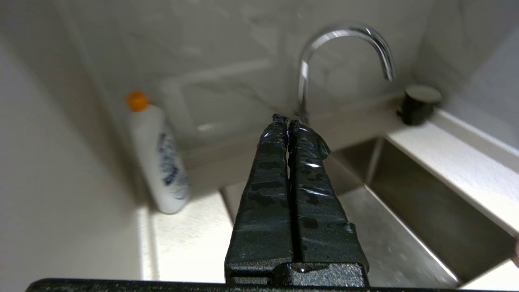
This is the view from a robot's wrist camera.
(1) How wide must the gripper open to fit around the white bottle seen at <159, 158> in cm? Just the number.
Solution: 7.1
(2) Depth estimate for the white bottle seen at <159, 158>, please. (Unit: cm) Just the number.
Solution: 48.6
